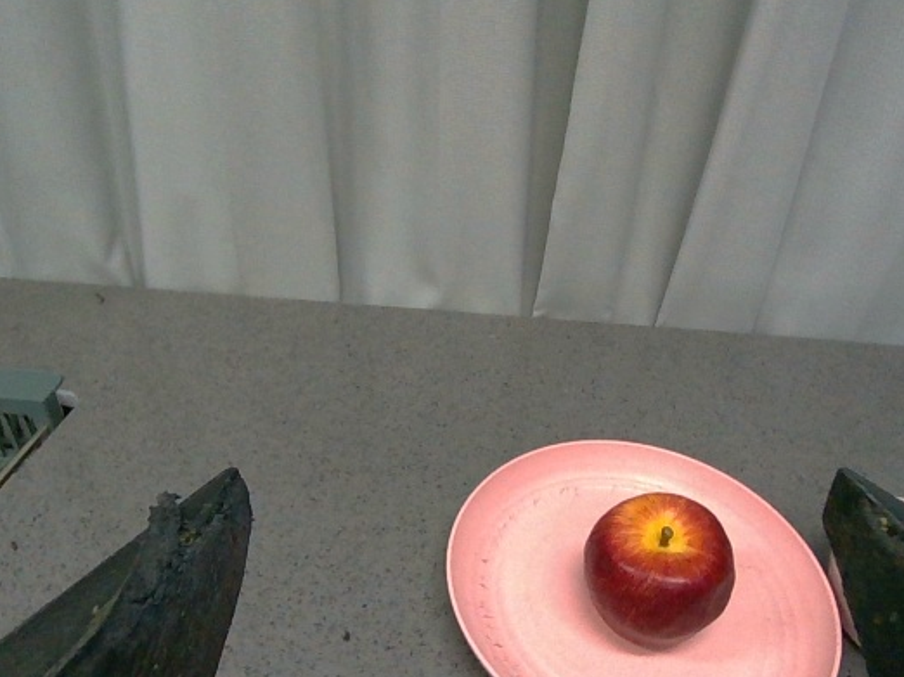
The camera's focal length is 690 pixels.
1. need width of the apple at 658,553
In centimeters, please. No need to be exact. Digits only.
8
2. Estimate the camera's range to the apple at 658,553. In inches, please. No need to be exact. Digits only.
14
